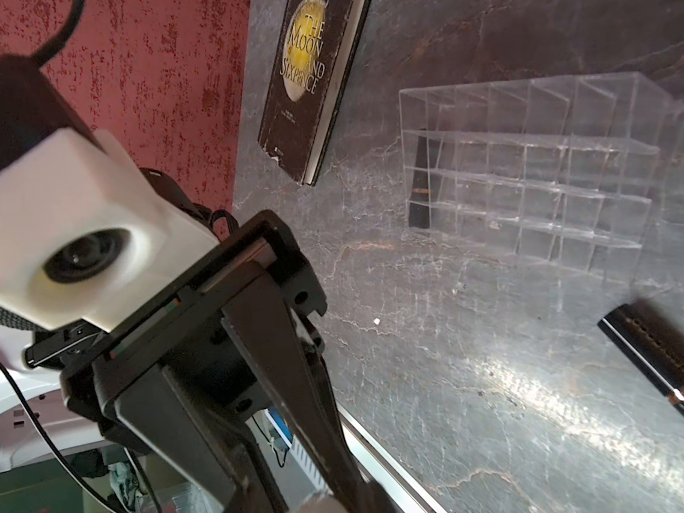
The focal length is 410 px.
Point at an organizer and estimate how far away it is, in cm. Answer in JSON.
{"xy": [545, 174], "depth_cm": 27.8}
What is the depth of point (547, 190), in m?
0.277
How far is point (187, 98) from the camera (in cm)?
69.1
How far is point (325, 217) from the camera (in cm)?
49.5
